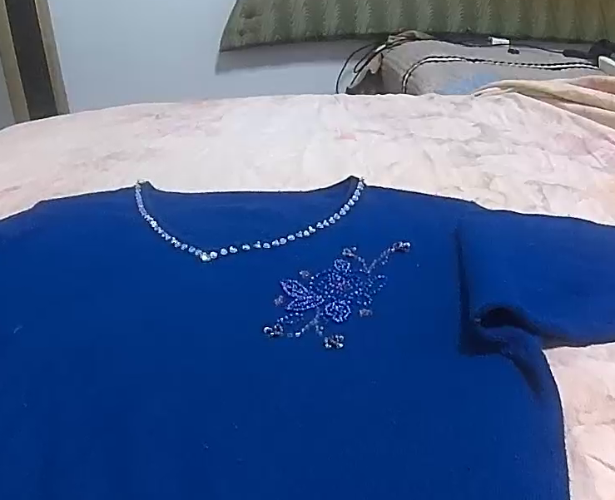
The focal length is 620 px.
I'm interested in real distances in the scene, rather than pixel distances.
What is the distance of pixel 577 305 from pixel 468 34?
1368mm

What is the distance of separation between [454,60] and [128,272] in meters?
1.004

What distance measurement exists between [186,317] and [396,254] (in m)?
0.134

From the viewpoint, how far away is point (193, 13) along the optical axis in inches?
59.09

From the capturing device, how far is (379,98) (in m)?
0.792

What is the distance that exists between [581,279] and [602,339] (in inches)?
1.84

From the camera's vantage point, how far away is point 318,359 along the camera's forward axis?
298mm

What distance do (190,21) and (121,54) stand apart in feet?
0.660

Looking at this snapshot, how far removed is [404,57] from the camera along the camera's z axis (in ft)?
4.264

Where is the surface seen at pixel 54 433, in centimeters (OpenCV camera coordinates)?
(-11.7, 8.2, 25.9)

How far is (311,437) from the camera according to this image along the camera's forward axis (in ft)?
0.824

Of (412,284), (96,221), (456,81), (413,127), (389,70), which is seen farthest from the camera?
(389,70)

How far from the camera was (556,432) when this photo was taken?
240 mm

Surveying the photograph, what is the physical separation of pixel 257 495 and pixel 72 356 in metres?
0.146

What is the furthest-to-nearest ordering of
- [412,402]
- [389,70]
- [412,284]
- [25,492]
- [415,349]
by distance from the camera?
[389,70] > [412,284] > [415,349] > [412,402] > [25,492]

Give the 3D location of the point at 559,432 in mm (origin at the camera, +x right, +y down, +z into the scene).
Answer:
(109, 74, 240)

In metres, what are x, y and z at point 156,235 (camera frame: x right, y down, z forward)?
(-0.106, -0.012, 0.429)

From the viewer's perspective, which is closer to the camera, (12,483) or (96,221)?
(12,483)

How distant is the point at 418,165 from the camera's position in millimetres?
552

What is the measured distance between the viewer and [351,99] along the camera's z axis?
788 millimetres

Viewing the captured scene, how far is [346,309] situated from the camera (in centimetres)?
33.3

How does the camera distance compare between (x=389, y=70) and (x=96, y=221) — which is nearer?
(x=96, y=221)

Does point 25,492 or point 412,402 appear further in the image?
point 412,402
